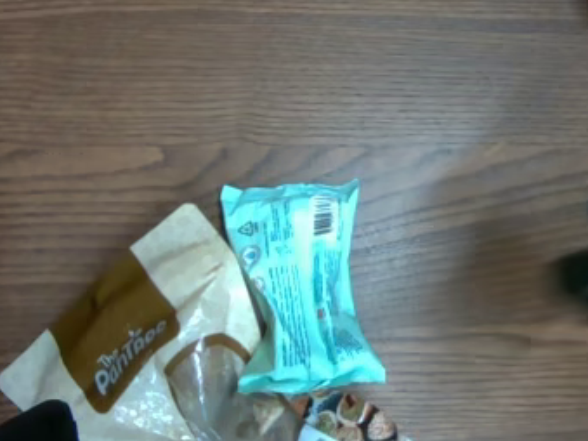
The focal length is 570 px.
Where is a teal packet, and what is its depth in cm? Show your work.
Pixel: (288, 223)
Opposite edges: (292, 185), (313, 389)
Apparent span = √((313 − 292)² + (389 − 185)²) = 205 px
True span ≈ 12.3 cm
Depth = focal length × true span / apparent span = 570 × 12.3 / 205 = 34.2 cm
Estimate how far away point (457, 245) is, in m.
0.376
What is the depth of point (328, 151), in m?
0.367
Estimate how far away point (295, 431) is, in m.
0.321
